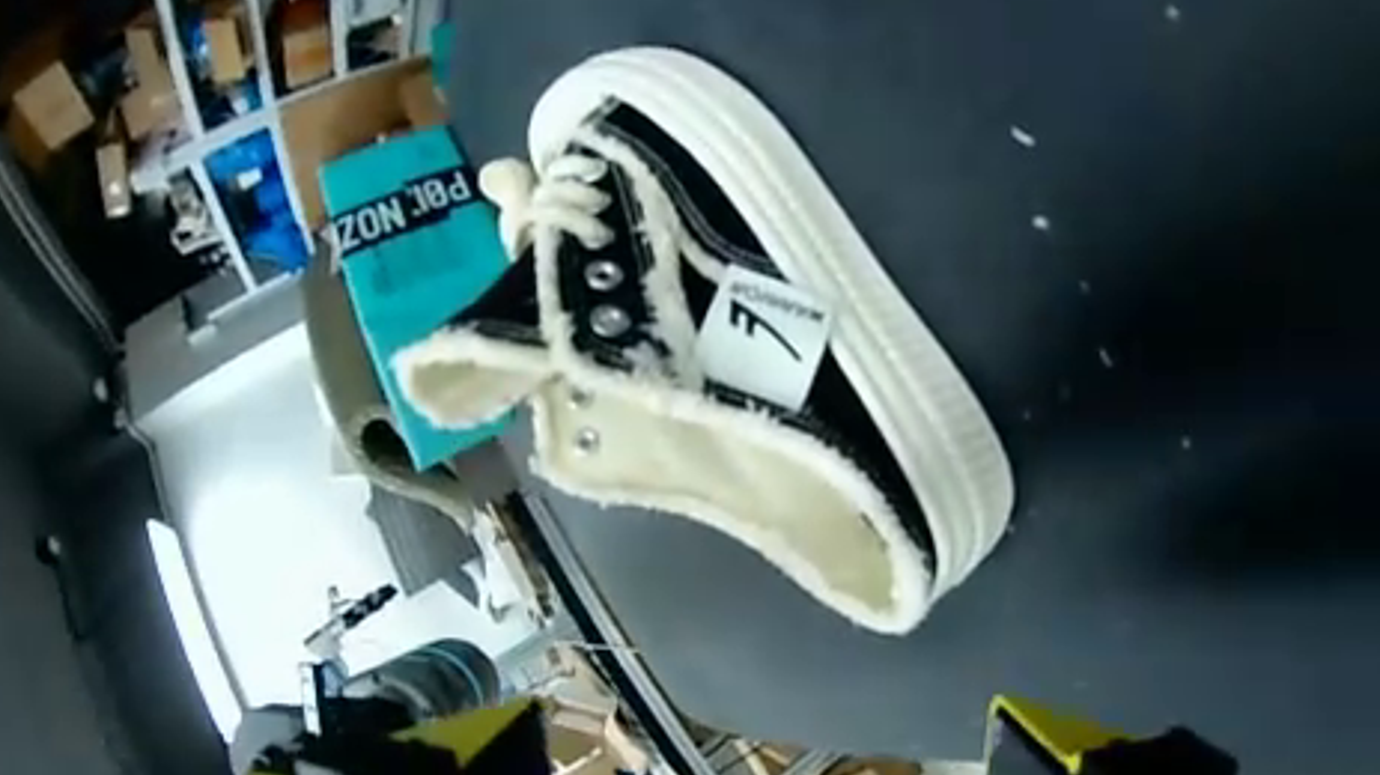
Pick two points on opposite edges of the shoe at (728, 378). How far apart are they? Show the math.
True size ≈ 12.7 cm
Edges: (661, 507), (827, 190)
Apparent size = √((827 - 661)² + (507 - 190)²) = 358 px
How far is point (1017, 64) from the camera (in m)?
0.122
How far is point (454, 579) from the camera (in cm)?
304.8
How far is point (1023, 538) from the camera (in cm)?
19.6
